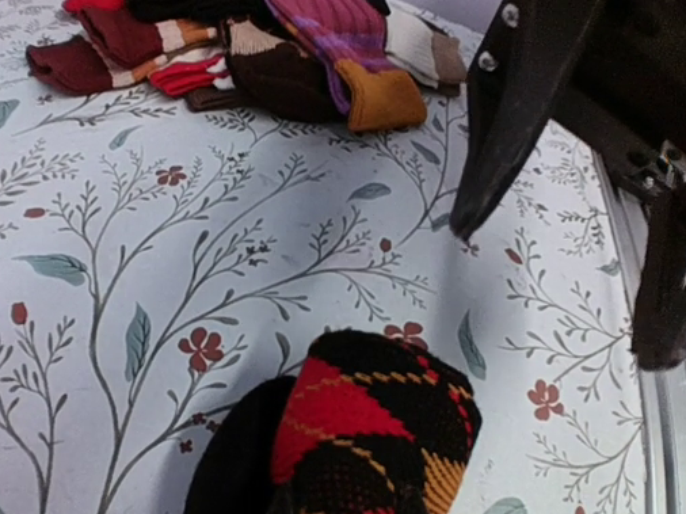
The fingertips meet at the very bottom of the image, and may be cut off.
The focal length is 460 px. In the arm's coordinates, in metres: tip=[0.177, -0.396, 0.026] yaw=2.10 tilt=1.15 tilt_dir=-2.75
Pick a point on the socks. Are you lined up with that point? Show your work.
Socks: at (378, 423)
Going straight down, the gripper lands at: (348, 507)
Gap right in the picture ≈ 0.002 m
Gap up in the picture ≈ 0.016 m
Picture right, in the arm's axes = (cos(yaw), sin(yaw)) = (cos(2.10), sin(2.10)) = (-0.505, 0.863)
Picture up, in the arm's axes = (-sin(yaw), cos(yaw)) = (-0.863, -0.505)
Move = gap right × picture right + gap up × picture up = 0.002 × (-0.505, 0.863) + 0.016 × (-0.863, -0.505) = (-0.015, -0.006) m
New position = tip + move = (0.177, -0.396) + (-0.015, -0.006) = (0.162, -0.402) m
Distance to move = √((-0.015)² + (-0.006)²) = 0.016 m
Lined up (within 0.02 m)? 0.016 < 0.02, so yes
